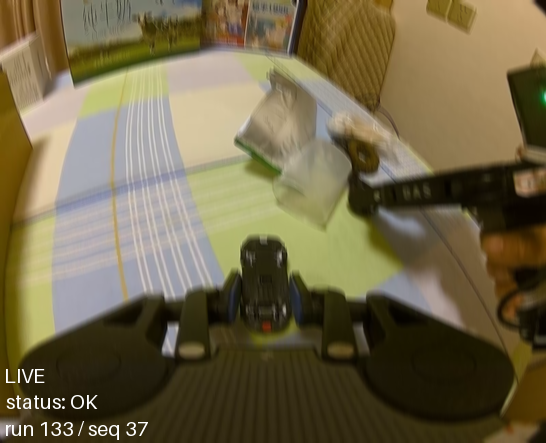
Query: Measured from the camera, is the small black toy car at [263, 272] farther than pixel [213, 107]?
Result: nope
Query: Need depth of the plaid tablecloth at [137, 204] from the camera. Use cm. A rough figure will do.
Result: 21 cm
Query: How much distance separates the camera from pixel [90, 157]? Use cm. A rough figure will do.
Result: 23 cm
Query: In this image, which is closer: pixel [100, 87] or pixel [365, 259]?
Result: pixel [365, 259]
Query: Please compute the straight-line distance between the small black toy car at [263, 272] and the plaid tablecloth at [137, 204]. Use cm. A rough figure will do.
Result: 13 cm
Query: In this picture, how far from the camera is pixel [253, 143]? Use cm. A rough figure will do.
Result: 22 cm
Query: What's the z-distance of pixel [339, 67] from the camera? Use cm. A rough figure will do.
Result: 66 cm
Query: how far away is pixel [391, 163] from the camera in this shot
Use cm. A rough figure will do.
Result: 29 cm
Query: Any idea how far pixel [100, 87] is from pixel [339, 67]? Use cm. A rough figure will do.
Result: 65 cm
